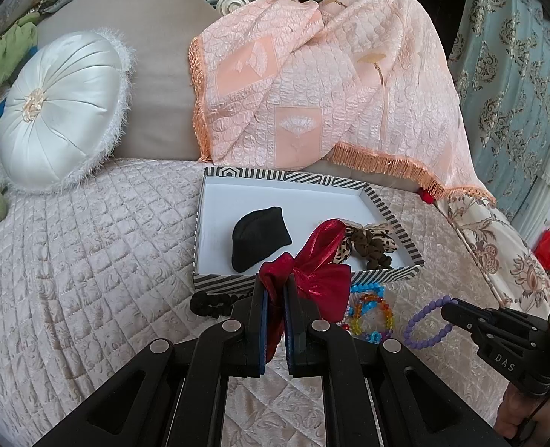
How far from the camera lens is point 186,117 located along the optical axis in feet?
1.46

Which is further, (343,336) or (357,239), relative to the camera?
(357,239)

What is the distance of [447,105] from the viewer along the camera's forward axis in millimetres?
493

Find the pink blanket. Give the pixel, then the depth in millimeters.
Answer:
[333,74], 424 millimeters

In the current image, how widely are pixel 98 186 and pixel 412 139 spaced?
2.314 ft

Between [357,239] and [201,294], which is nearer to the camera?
[201,294]

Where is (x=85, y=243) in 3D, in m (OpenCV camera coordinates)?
(-0.269, 0.027, 0.247)

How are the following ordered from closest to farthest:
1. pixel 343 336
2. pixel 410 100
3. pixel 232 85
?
1. pixel 343 336
2. pixel 232 85
3. pixel 410 100

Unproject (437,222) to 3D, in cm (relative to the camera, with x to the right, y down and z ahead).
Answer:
(42.3, -0.3, 49.6)

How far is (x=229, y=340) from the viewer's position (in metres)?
0.07

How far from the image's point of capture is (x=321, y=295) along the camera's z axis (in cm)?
12.6

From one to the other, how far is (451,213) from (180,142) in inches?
30.38

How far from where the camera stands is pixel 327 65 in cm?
42.6

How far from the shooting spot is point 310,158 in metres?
0.48

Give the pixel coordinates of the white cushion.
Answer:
[62,108]

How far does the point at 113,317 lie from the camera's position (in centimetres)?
18.8

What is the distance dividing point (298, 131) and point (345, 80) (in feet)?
0.54

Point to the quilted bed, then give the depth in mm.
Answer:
(88, 251), 240 mm

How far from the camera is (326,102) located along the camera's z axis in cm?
43.0

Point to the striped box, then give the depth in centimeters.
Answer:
[306, 212], 39.2 centimeters

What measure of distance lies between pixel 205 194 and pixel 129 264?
175 millimetres
